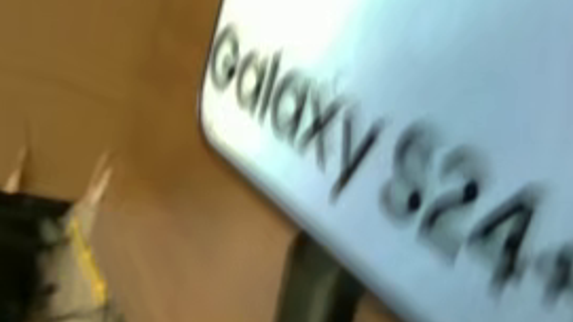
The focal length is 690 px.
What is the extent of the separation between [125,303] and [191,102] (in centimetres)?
24.2

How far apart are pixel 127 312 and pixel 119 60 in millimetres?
327

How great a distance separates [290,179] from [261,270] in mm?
495

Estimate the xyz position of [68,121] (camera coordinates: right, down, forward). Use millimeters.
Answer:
(-281, -51, 905)

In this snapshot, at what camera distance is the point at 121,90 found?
92.0 cm

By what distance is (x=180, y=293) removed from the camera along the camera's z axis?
2.250 feet

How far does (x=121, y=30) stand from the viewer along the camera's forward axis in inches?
35.14

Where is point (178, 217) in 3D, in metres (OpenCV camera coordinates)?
(-0.112, 0.058, 0.728)

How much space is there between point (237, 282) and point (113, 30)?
0.436 m

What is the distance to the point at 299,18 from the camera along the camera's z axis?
8.7cm

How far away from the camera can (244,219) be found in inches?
24.11

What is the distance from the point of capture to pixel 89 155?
3.064 ft

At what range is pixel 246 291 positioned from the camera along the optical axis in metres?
0.584

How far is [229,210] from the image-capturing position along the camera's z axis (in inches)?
25.14
